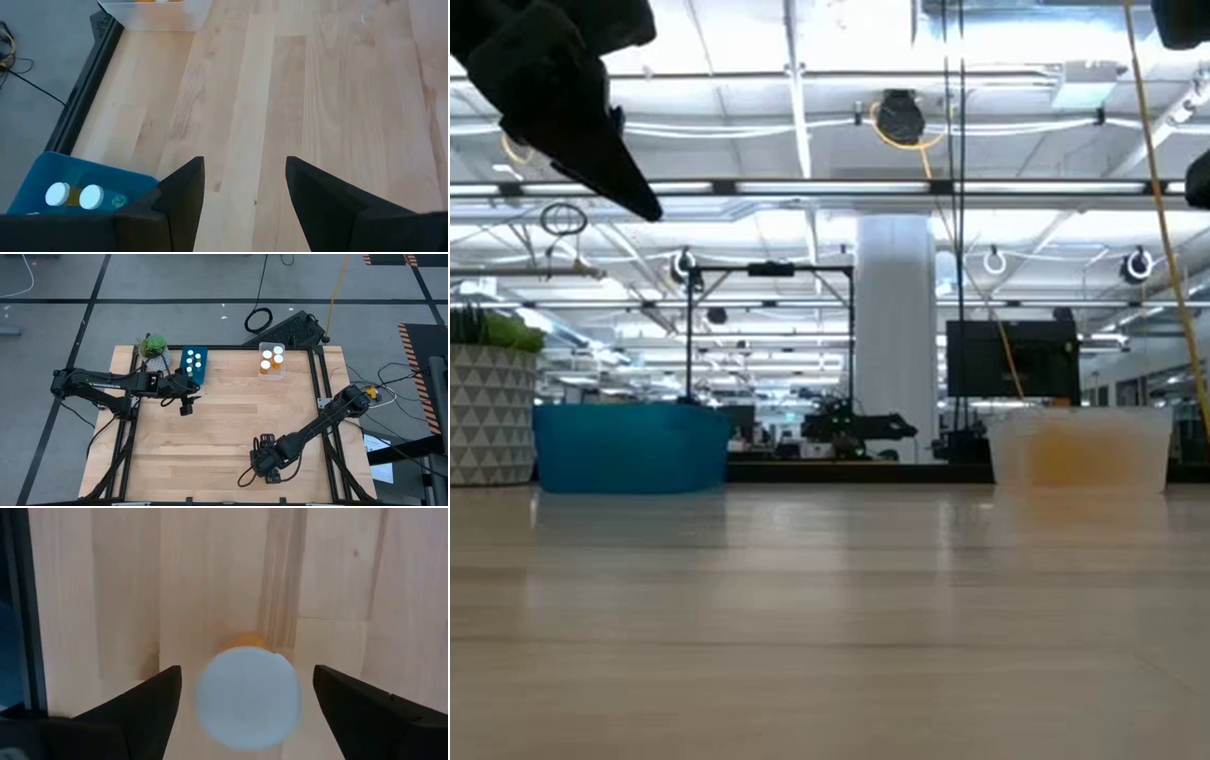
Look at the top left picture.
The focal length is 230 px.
- For a straight-on approach to the blue bin at pixel (x=42, y=183), what lateral and vertical repositioning does the gripper need first, in cm? A rough figure will do. Use signs: + is right and up.
= -24, -11
- How far is the blue bin at pixel (x=42, y=183) beyond where the jaws currently end, along the gripper axis, in cm? A rough figure will do.
= 15
